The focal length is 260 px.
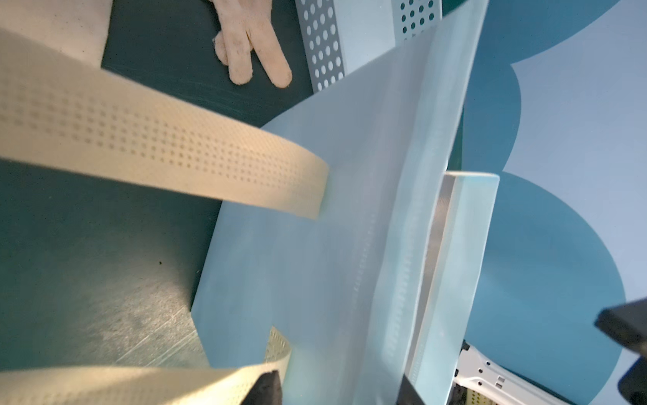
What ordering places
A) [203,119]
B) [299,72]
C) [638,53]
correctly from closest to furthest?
1. [203,119]
2. [299,72]
3. [638,53]

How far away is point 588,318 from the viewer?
1.698 ft

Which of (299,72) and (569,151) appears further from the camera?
(569,151)

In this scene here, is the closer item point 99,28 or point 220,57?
point 99,28

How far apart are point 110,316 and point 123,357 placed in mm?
48

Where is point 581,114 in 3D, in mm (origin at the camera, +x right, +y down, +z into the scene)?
(502, -159, 498)

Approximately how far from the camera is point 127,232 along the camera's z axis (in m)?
0.270

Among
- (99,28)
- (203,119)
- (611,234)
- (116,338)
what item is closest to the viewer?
(203,119)

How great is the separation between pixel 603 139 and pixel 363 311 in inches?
26.04

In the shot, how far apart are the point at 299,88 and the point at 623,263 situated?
2.219ft

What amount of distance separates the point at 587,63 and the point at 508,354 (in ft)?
2.150

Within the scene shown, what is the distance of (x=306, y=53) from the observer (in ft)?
1.178

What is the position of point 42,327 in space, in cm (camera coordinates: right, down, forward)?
(-25.8, 10.7, 23.8)

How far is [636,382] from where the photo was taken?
0.309ft

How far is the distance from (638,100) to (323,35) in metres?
0.556

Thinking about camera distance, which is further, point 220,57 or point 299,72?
point 299,72

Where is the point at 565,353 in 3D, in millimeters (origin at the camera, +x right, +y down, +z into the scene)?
(576, 333, 556)

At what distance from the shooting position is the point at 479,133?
2.103 ft

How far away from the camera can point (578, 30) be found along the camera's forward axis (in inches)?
19.35

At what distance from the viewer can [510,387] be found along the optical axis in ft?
1.278

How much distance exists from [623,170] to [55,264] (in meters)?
0.835

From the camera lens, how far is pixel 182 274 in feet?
0.989

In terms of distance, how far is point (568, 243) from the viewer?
532 mm
